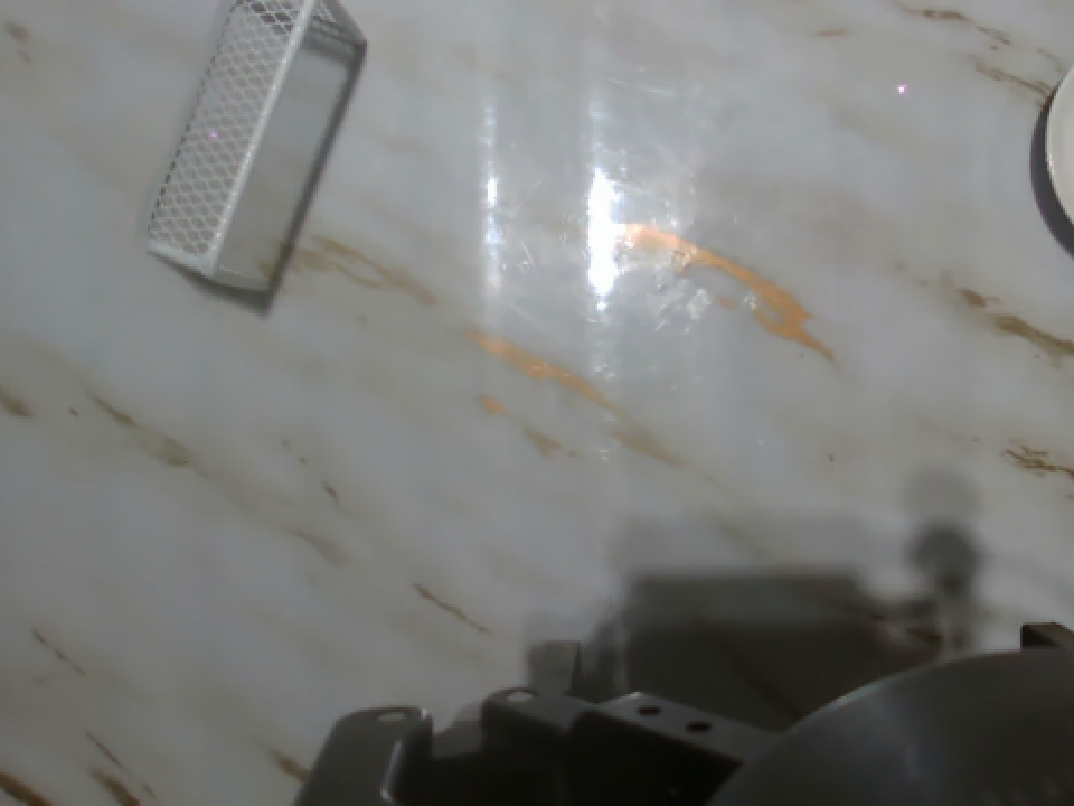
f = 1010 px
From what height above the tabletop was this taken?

42.5 cm.

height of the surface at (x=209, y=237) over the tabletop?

5.8 cm.

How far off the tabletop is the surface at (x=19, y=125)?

0.0 cm.

